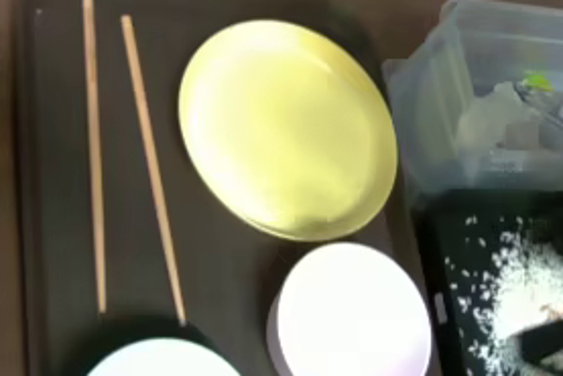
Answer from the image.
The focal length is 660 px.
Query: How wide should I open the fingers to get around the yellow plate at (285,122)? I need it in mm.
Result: 186 millimeters
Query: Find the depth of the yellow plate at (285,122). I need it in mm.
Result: 526 millimeters
